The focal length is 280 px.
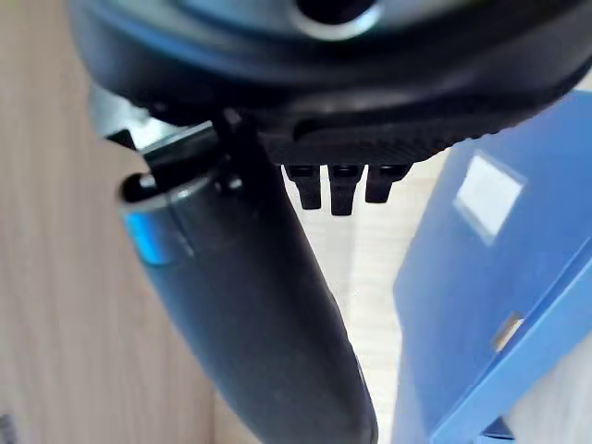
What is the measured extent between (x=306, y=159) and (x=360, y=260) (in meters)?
0.42

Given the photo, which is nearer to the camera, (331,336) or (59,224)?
(331,336)

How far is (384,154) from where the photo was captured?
71 mm

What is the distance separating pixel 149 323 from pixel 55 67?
265 millimetres

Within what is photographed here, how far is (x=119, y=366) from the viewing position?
0.29 metres

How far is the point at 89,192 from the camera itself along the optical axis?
232 millimetres

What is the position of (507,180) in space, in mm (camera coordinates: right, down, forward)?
(202, -43, 277)

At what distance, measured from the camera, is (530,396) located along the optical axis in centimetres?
25.7

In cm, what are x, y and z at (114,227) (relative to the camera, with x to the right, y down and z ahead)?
(-17.6, 0.2, 26.1)

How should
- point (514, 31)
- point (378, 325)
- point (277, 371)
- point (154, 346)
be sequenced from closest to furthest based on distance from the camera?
point (514, 31) < point (277, 371) < point (154, 346) < point (378, 325)

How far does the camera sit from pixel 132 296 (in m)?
0.30

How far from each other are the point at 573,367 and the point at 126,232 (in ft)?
1.35

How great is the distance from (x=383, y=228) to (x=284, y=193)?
419mm

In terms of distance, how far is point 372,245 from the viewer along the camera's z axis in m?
0.46

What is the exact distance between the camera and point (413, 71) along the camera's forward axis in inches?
1.73

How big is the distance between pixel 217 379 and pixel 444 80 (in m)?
0.08

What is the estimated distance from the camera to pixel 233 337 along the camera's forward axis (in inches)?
2.35

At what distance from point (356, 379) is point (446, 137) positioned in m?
0.07

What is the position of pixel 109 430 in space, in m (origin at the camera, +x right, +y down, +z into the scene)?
(-0.196, 0.209, 0.279)

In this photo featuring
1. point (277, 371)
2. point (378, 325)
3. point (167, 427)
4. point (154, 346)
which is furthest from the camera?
point (378, 325)

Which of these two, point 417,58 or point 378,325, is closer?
point 417,58

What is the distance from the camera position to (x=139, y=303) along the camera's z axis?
309 millimetres

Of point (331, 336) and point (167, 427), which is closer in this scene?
point (331, 336)
